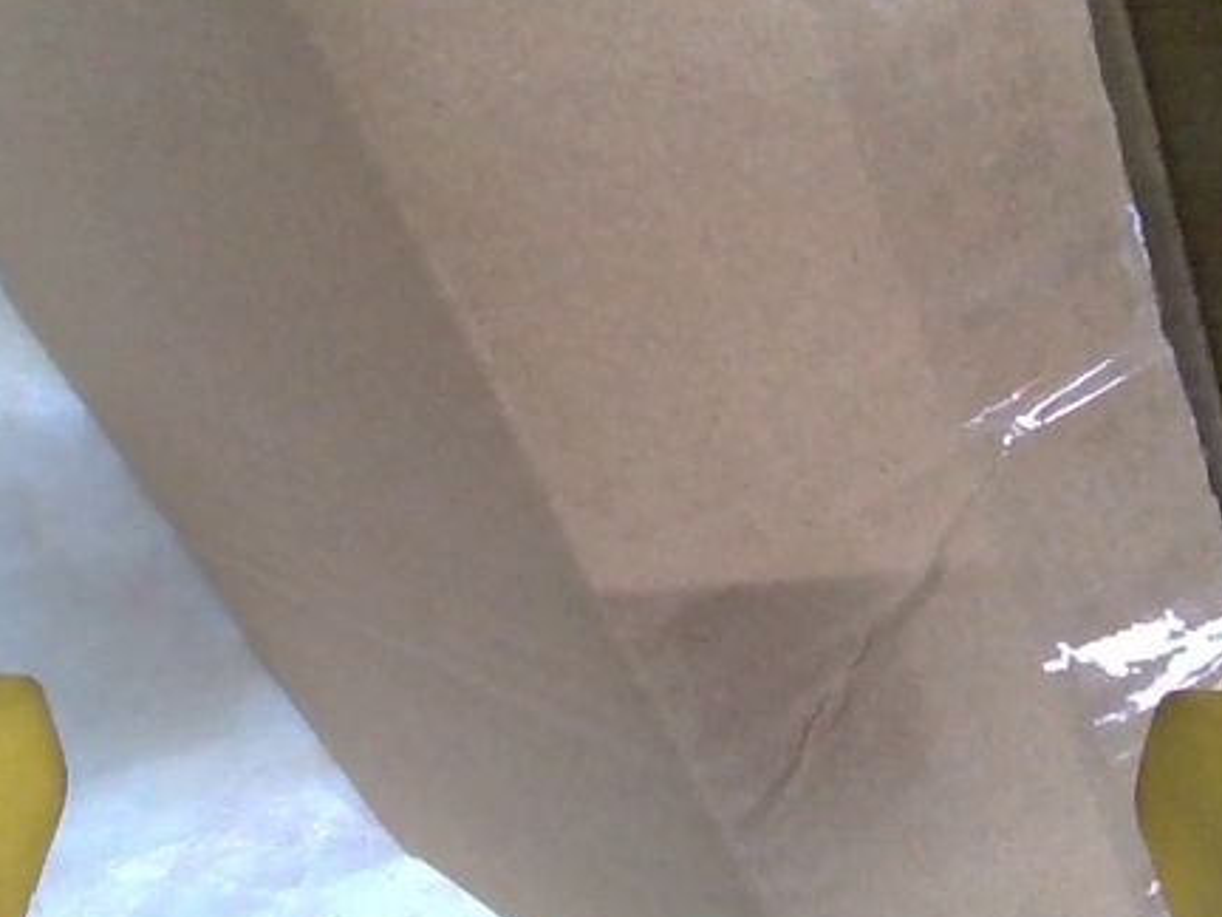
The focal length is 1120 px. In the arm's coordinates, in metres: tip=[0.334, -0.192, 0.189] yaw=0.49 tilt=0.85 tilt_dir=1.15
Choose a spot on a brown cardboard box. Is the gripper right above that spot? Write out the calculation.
Brown cardboard box: pixel (504, 91)
Where the gripper would land: (19, 514)
Error right in the picture ≈ -0.012 m (as if seen from straight overhead; perspective puts the point's pixel right of the landing spot)
Error up in the picture ≈ 0.053 m
Picture right, in the arm's axes = (cos(yaw), sin(yaw)) = (cos(0.49), sin(0.49)) = (0.882, 0.471)
Picture up, in the arm's axes = (-sin(yaw), cos(yaw)) = (-0.471, 0.882)
Move = error right × picture right + error up × picture up = -0.012 × (0.882, 0.471) + 0.053 × (-0.471, 0.882) = (-0.036, 0.041) m
Target = tip + move = (0.334, -0.192) + (-0.036, 0.041) = (0.298, -0.151) m
Distance to move = √((-0.036)² + 0.041²) = 0.055 m
Lined up (within 0.02 m)? 0.055 ≥ 0.02, so no
